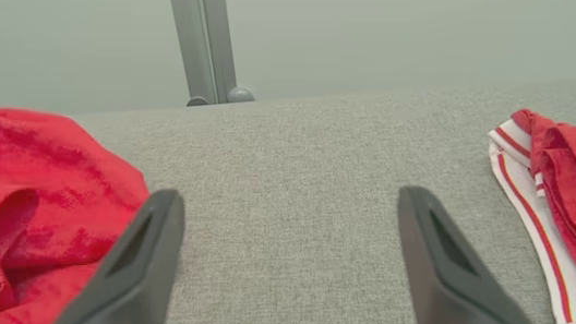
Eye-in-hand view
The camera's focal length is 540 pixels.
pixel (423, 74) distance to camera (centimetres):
80.2
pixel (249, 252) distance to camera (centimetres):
28.7
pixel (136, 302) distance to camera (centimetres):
8.4
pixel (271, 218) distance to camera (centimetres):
31.0
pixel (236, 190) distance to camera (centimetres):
33.8
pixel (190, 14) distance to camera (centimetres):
74.8
